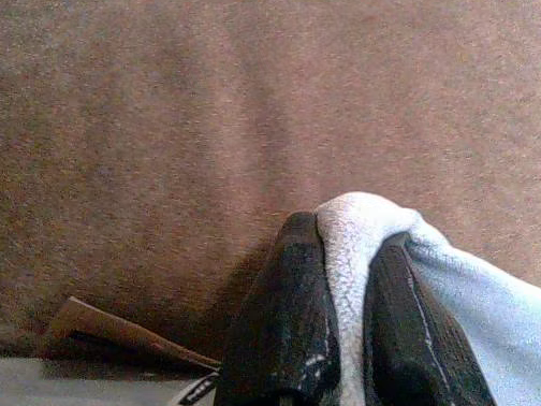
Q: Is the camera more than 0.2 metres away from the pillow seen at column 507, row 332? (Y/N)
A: N
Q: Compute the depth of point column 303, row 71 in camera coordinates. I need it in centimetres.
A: approx. 13.5 centimetres
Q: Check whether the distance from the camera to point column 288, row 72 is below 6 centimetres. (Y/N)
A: N
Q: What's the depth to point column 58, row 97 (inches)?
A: approx. 4.7 inches
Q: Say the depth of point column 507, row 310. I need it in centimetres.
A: approx. 10.6 centimetres
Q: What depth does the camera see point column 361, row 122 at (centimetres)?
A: approx. 13.1 centimetres
